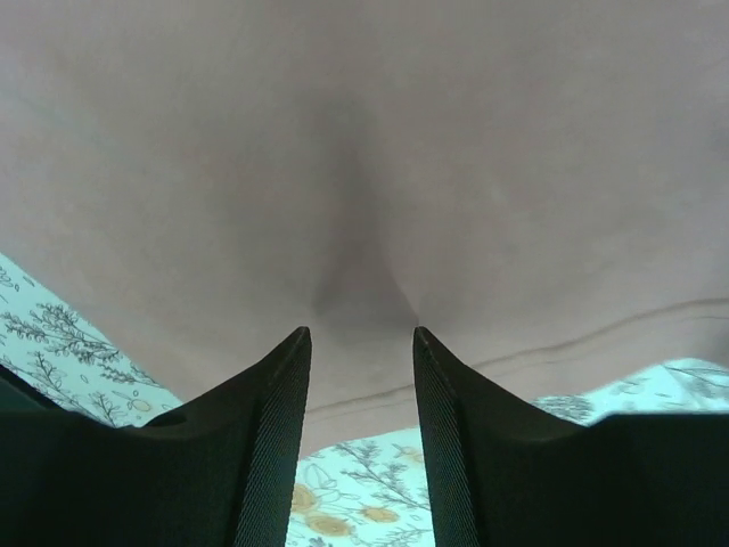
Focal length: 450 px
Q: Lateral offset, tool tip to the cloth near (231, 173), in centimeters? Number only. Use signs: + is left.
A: 3.8
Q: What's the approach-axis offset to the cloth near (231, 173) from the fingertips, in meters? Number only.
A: 0.026
